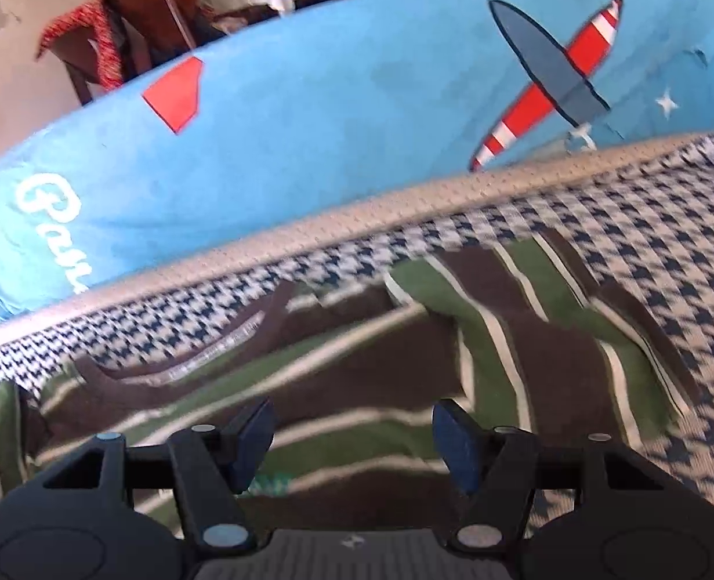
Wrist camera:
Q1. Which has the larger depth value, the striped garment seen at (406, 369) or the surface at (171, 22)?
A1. The farther one is the surface at (171, 22).

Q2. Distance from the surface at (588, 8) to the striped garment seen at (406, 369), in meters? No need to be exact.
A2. roughly 0.32m

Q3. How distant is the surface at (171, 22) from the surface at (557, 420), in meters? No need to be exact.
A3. I get 1.48m.

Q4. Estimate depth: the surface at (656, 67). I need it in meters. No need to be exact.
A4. Approximately 0.27m.

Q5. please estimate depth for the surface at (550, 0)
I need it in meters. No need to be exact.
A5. About 0.26m from the camera.

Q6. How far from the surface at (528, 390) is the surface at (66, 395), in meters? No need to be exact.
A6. Roughly 0.31m.

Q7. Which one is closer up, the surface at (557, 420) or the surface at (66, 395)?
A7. That's the surface at (557, 420).

